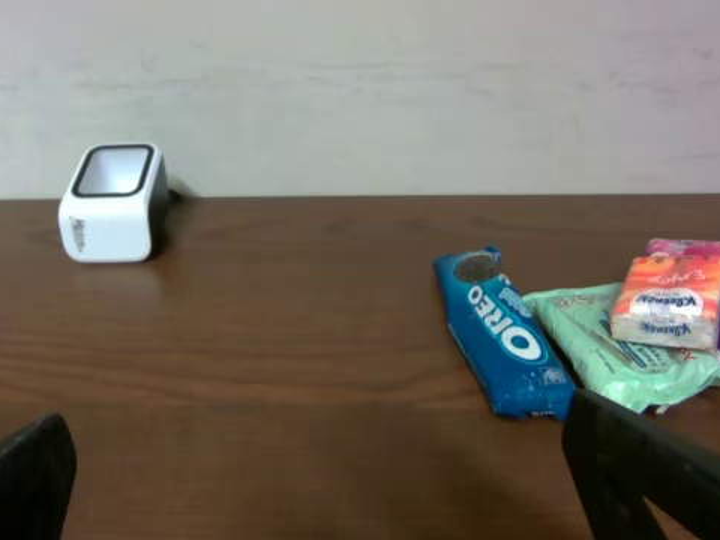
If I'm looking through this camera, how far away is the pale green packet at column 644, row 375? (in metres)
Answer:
0.292
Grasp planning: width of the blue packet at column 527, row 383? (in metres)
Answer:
0.053
